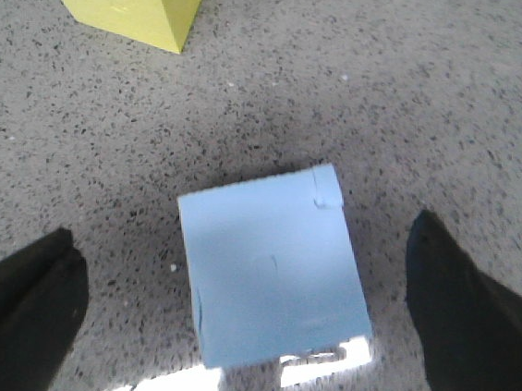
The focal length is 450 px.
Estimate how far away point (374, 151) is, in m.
0.233
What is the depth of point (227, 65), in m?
0.243
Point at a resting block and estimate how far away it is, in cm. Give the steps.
Location: (276, 289)
Edge pixels: (251, 181), (288, 353)
Size in the image = √((288 - 251)² + (353 - 181)²) = 176 px
Real size ≈ 6.2 cm
Depth = focal length · real size / size in the image = 450 · 6.2 / 176 = 15.9 cm
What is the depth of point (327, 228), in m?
0.166
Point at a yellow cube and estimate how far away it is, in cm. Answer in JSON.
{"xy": [147, 4], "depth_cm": 20.6}
